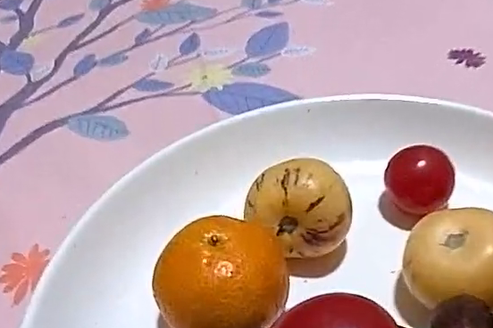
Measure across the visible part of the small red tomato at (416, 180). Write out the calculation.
True size ~ 3.0 cm
Opposite edges: (389, 194), (452, 163)
Size in the image = sqrt((452 - 389)**2 + (194 - 163)**2) = 70 px
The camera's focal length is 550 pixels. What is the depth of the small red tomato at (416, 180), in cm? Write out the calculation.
Distance = focal length * true size / size in the image = 550 * 3.0 / 70 = 23.6 cm
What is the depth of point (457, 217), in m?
0.20
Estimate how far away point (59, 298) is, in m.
0.18
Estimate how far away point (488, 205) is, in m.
0.24
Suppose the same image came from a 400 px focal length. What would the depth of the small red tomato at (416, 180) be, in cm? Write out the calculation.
Distance = focal length * true size / size in the image = 400 * 3.0 / 70 = 17.1 cm
